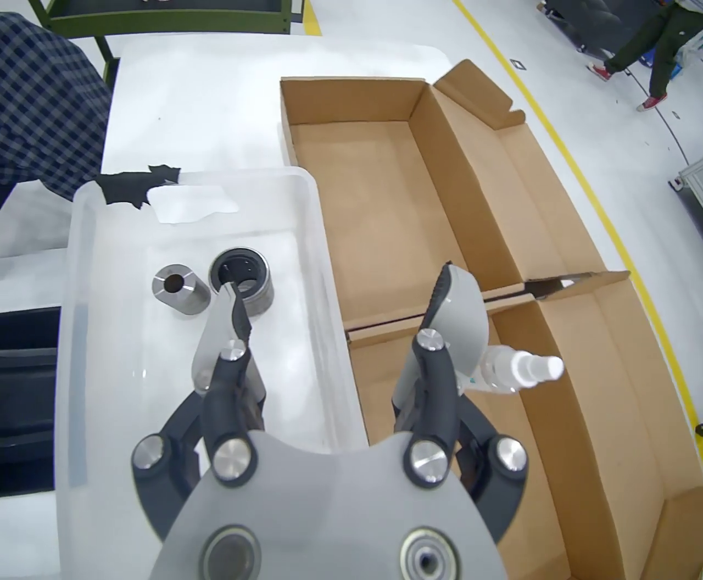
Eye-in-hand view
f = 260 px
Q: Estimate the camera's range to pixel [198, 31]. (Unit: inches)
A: 27.1 inches.
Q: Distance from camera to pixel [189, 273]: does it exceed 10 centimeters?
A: yes
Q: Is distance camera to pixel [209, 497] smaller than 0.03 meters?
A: no
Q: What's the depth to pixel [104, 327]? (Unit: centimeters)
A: The depth is 22.3 centimeters.
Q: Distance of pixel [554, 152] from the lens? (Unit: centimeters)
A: 155.0 centimeters or so.
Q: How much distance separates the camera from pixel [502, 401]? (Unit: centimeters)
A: I'd estimate 29.9 centimeters.
